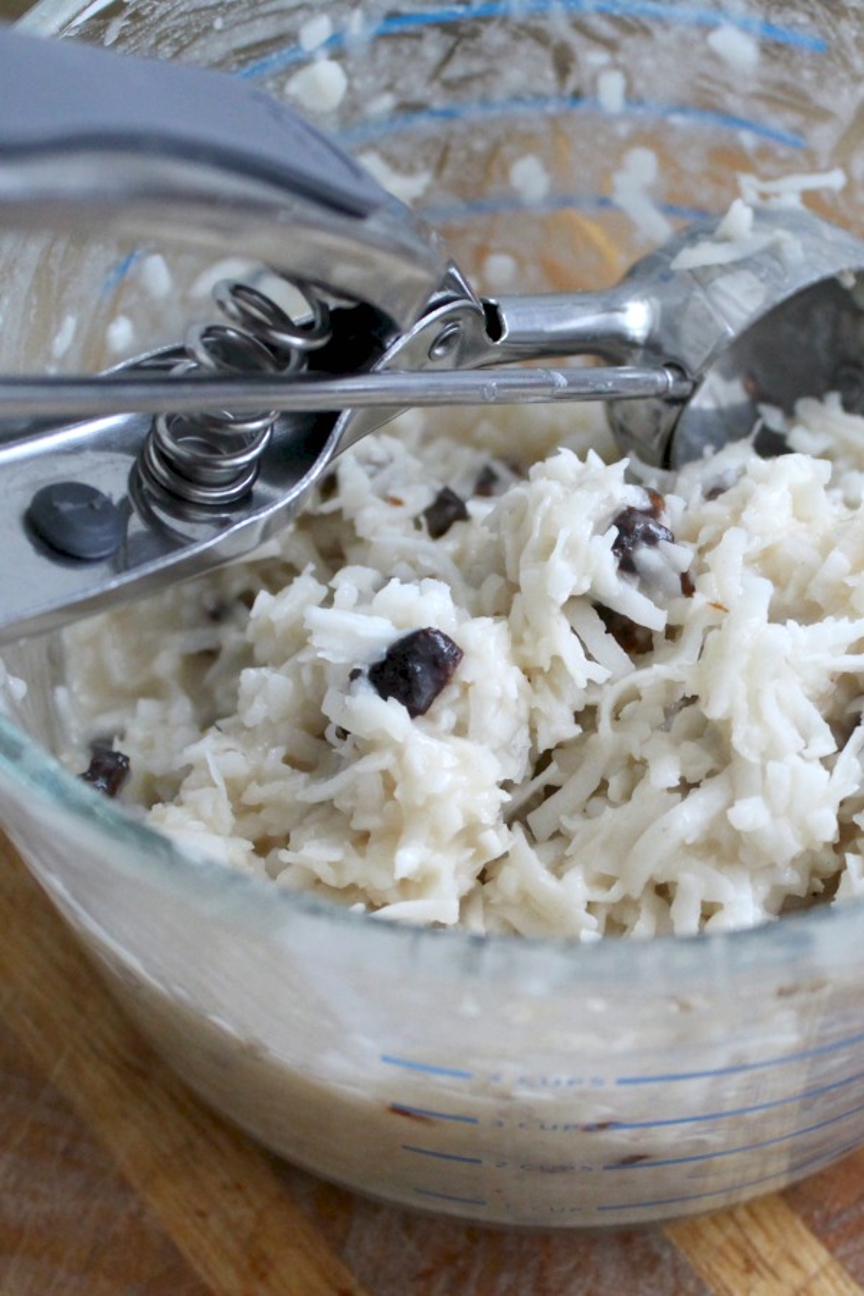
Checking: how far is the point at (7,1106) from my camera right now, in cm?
approx. 32.7cm
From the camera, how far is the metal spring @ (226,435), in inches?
approx. 11.8in
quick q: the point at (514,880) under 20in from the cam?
yes
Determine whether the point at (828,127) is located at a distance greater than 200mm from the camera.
yes
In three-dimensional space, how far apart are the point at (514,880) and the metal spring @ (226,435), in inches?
approx. 2.8in
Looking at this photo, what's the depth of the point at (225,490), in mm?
approx. 302mm
